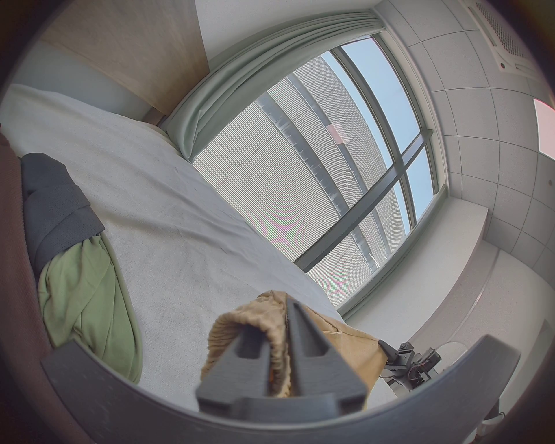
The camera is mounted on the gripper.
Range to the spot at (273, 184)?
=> ~43.9 inches
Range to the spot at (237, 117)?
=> ~33.8 inches
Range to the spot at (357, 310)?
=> ~64.6 inches
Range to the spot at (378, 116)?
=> ~44.2 inches
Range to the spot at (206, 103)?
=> ~25.9 inches
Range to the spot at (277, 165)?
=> ~42.1 inches
